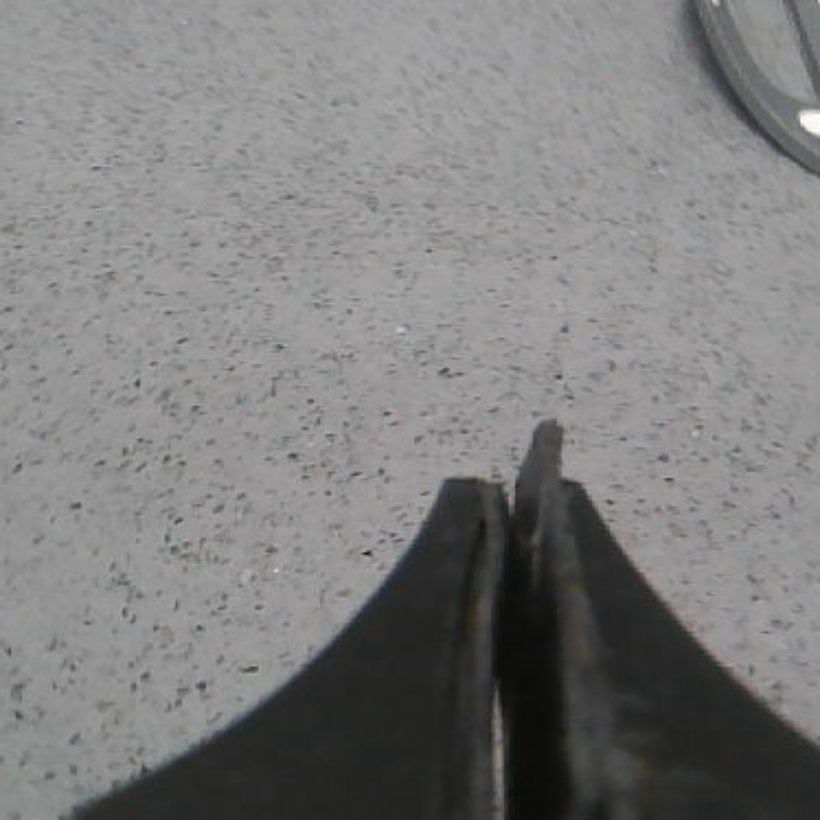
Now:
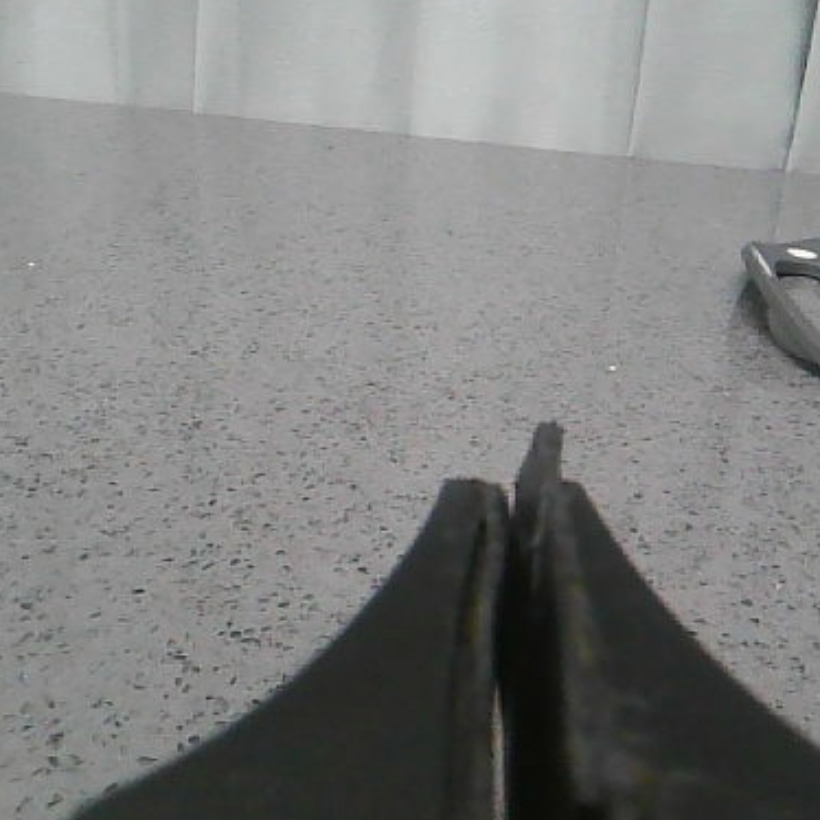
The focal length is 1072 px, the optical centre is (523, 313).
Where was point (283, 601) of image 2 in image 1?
[218, 505]
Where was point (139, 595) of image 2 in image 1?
[76, 511]
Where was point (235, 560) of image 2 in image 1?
[167, 457]
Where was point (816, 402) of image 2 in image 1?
[754, 173]
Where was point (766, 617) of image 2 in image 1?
[680, 474]
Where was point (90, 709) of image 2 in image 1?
[46, 653]
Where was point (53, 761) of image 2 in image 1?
[18, 715]
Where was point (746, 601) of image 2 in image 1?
[662, 457]
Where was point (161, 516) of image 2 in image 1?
[87, 406]
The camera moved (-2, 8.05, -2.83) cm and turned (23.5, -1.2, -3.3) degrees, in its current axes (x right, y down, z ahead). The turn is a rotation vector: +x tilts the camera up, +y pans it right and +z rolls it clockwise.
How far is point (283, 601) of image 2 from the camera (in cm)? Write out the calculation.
Same point in image 1: (218, 505)
Lens distortion: small
Corrected for the turn = (218, 505) rotated by (-23.5, 1.2, 3.3) degrees = (164, 1001)
Shift in y = 1001 - 601 = 400 px
Pixels from centre = 1001 - 313 = 688 px
Depth = (focal length * move down - pixels from centre * move ahead) / shift = (1072 * 8.05 - 688 * (-2.83)) / 400 = (8629.6 - (-1947.04)) / 400 = 10576.64 / 400 = 26.4 cm
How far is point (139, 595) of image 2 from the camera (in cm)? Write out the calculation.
Same point in image 1: (76, 511)
Lens distortion: small
Corrected for the turn = (76, 511) rotated by (-23.5, 1.2, 3.3) degrees = (-1, 997)
Shift in y = 997 - 595 = 402 px
Pixels from centre = 997 - 313 = 684 px
Depth = (focal length * move down - pixels from centre * move ahead) / shift = (1072 * 8.05 - 684 * (-2.83)) / 402 = (8629.6 - (-1935.72)) / 402 = 10565.32 / 402 = 26.3 cm
